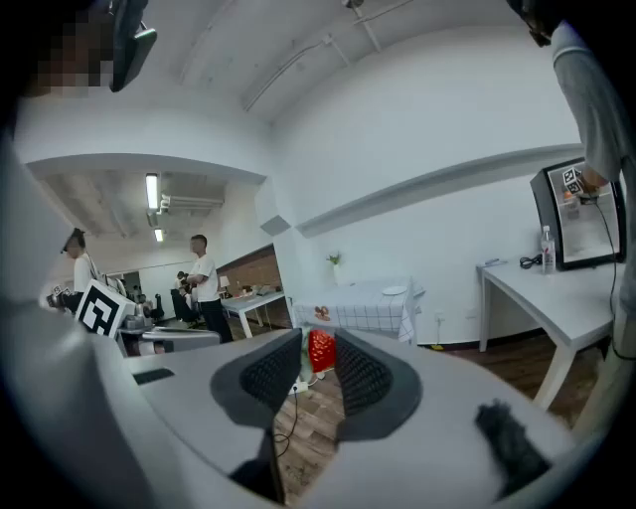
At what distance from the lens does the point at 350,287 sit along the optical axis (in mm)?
1227

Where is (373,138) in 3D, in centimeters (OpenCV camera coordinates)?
(44.3, -94.6, 102.0)

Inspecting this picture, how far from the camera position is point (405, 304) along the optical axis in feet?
2.160

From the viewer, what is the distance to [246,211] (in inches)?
89.75

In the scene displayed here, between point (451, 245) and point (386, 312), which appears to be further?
point (451, 245)

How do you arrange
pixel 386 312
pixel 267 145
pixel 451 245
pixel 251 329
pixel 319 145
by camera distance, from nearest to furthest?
pixel 386 312
pixel 451 245
pixel 319 145
pixel 267 145
pixel 251 329

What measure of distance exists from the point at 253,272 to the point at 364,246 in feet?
6.609

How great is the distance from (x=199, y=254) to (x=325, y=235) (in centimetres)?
158.0

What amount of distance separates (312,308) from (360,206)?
96.4 centimetres

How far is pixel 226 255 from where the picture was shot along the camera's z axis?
2.939 meters

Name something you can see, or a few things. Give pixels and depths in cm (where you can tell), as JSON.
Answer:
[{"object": "plate", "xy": [395, 291], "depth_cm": 82.8}, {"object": "wood floor", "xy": [320, 403]}, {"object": "checked-cloth tabletop", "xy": [358, 311], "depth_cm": 78.4}, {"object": "strawberry", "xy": [320, 351], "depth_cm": 10.2}]

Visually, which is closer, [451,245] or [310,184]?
[451,245]

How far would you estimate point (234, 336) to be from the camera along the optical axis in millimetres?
2191

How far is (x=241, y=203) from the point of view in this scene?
2374 millimetres

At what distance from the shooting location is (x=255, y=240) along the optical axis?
7.121ft

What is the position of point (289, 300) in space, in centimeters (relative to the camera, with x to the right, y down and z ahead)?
(-34.2, 54.6, 166.6)

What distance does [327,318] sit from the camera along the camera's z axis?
0.909 meters

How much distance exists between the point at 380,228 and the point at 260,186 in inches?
55.60
